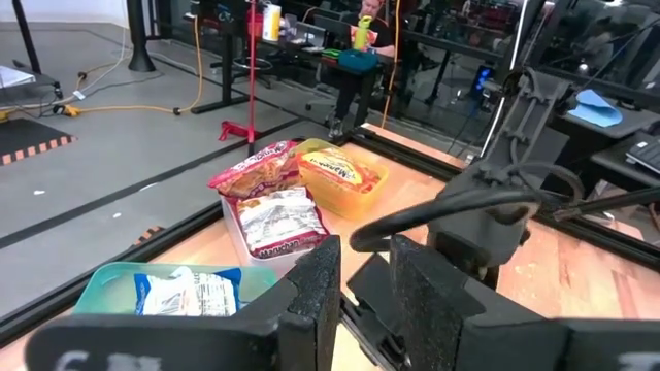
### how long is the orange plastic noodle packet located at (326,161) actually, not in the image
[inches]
Approx. 5 in

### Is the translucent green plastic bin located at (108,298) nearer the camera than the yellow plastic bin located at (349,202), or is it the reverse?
The translucent green plastic bin

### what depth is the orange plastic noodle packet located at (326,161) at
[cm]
Approx. 61 cm

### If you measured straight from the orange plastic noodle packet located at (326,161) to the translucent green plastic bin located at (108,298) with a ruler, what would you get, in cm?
Approx. 38 cm

